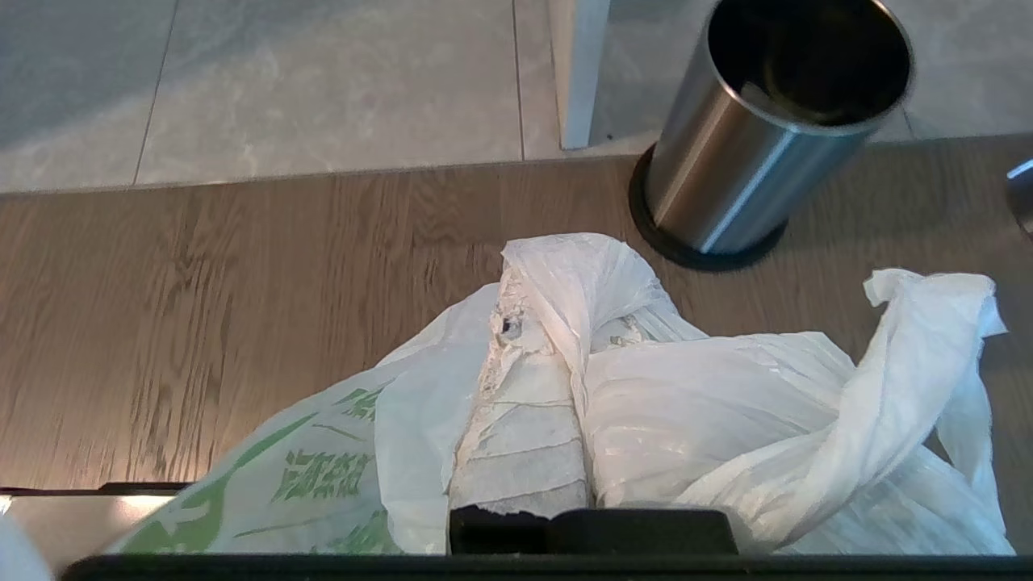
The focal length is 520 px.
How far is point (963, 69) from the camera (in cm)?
84.3
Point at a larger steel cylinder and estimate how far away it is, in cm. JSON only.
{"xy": [797, 75], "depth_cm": 60.2}
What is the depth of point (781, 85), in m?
0.622
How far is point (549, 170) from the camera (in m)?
0.793
